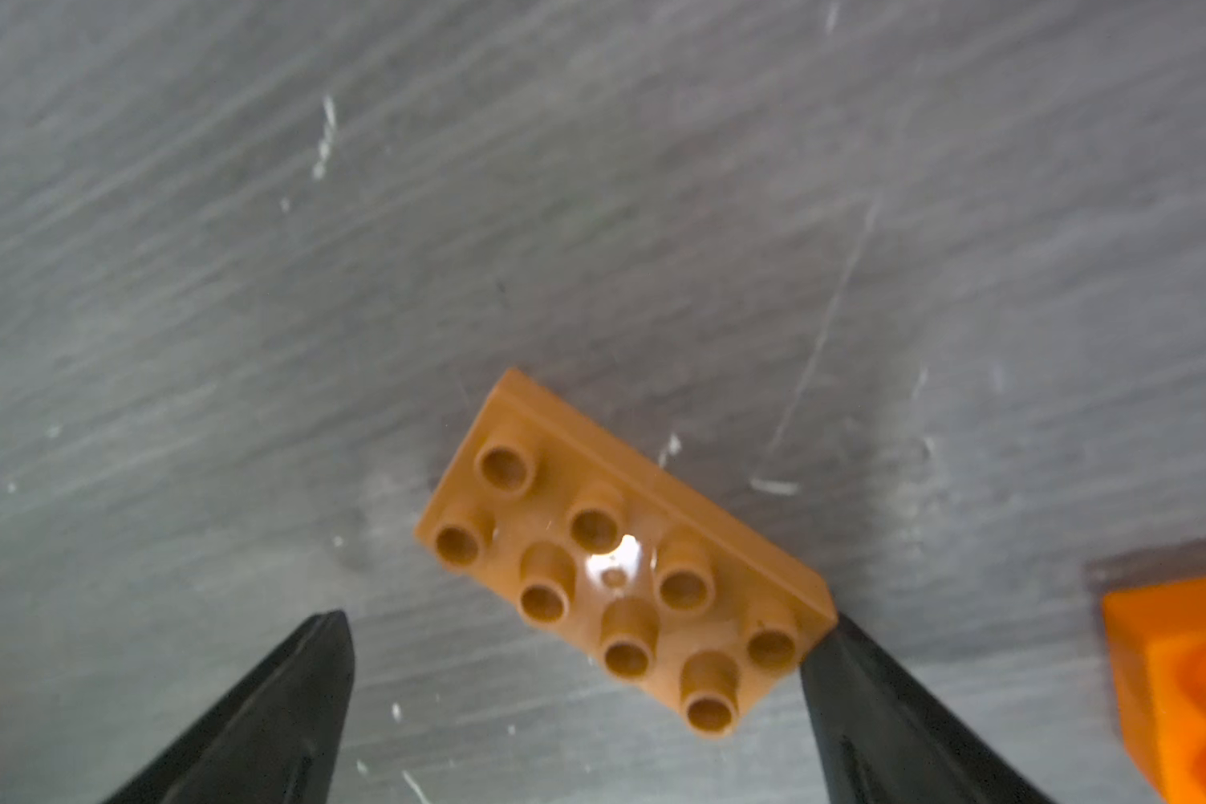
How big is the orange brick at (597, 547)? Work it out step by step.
Real span ≈ 6.1 cm
Endpoints: (457, 453), (785, 674)
Apparent span = sqrt((785 - 457)^2 + (674 - 453)^2) = 396 px
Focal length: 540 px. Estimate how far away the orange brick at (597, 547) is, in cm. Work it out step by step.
Distance from the camera = focal length * real span / apparent span = 540 * 6.1 / 396 = 8.3 cm
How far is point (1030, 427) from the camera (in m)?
0.077
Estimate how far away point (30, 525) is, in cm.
12.3
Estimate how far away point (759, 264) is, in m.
0.077
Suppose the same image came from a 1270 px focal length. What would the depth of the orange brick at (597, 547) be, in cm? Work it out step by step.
Distance from the camera = focal length * real span / apparent span = 1270 * 6.1 / 396 = 19.6 cm
